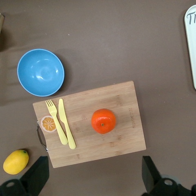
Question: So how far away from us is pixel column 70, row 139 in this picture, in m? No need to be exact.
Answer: 0.53 m.

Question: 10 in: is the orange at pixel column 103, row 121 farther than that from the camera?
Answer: Yes.

